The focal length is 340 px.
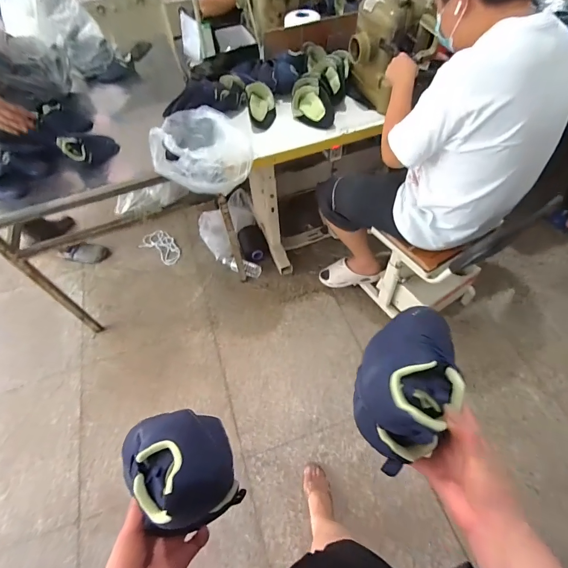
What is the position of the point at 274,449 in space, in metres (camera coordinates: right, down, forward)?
(-0.037, 0.637, 1.299)

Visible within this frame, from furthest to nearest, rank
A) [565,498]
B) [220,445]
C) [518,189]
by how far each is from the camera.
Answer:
[565,498] → [518,189] → [220,445]

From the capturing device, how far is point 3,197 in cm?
108.2

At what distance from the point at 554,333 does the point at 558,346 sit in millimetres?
61

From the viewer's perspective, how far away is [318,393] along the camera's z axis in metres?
1.40

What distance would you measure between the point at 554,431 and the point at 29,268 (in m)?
2.02

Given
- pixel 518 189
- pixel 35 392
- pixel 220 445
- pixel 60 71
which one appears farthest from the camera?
pixel 35 392

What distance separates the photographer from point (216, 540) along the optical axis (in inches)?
45.16

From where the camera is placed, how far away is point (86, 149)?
1.09 metres

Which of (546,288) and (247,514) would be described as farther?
(546,288)

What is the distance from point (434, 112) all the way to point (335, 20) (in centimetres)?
86.0

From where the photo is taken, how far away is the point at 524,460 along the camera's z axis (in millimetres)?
1214

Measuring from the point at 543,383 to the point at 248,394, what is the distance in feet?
4.07

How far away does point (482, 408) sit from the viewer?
131.9 centimetres

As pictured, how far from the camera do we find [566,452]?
1.23m

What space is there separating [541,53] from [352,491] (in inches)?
54.80

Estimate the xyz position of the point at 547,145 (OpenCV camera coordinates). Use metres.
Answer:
(0.710, -0.373, 0.907)

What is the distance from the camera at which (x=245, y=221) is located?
199.3cm

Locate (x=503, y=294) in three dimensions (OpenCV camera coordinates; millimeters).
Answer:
(1081, 54, 1660)

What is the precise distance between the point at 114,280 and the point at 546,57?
192.9 cm

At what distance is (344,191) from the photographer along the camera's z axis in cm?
125.8

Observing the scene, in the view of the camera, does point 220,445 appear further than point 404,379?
Yes
